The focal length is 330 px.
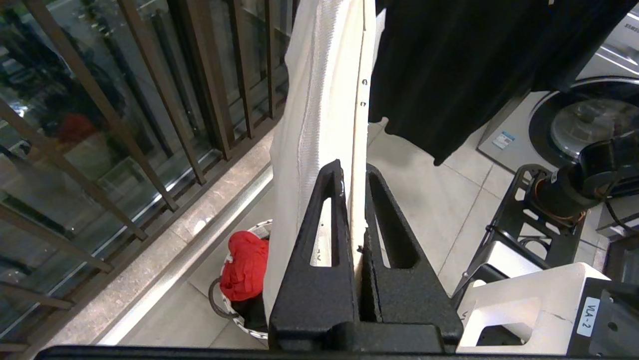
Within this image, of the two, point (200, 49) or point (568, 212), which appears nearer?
point (568, 212)

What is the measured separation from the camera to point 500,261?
0.542 metres

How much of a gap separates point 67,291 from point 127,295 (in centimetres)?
14.9

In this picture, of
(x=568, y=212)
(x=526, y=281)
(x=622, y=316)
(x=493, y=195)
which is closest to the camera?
(x=622, y=316)

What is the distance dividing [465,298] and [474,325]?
0.060 metres

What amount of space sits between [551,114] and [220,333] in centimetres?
152.7

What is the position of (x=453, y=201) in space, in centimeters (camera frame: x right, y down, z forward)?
(60.4, 7.5, 147.9)

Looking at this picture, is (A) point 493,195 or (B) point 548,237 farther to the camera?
(A) point 493,195

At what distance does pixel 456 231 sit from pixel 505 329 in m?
1.041

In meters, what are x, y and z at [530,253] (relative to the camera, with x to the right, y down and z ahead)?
(0.366, 0.120, 0.564)

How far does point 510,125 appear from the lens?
142.6cm

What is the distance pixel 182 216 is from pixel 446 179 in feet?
3.769

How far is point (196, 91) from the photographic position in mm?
914

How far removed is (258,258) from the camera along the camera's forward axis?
973mm

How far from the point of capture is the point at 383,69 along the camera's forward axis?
2.950ft

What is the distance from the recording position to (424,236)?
1.388 metres

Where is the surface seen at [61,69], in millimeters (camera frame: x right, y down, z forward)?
(-473, -211, 592)

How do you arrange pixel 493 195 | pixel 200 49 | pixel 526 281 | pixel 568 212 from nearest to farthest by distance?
1. pixel 526 281
2. pixel 568 212
3. pixel 200 49
4. pixel 493 195

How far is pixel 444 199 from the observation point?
1.481 meters

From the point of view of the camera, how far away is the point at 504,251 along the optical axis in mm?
556

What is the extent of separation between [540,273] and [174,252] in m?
0.982

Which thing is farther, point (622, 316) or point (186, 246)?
point (186, 246)

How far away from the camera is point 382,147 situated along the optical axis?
158.3 centimetres
